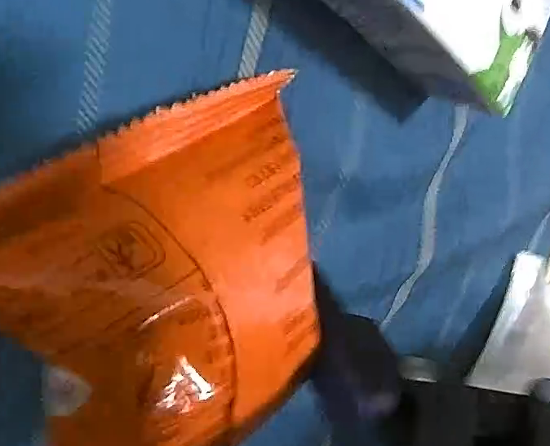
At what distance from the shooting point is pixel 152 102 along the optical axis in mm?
93

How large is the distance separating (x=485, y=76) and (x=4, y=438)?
0.145 meters

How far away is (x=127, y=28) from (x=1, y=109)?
0.095ft

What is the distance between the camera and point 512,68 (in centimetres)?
10.0

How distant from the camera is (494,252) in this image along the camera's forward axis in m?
0.153

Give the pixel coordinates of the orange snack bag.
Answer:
(136, 298)

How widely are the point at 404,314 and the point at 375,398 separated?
2.85 inches

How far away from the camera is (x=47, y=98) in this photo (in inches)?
3.32

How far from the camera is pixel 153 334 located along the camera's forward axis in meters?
0.078

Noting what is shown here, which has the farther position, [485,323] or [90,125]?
[485,323]

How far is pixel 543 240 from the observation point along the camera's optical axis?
165 mm

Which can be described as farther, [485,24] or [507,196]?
[507,196]

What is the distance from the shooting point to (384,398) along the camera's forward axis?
0.075 m

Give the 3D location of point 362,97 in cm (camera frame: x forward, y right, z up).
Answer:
(11.2, 2.1, 2.8)

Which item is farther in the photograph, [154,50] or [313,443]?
[313,443]

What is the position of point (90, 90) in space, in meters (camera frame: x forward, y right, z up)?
(0.087, -0.034, 0.025)

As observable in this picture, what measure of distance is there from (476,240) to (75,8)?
128mm

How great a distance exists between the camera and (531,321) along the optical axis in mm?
180
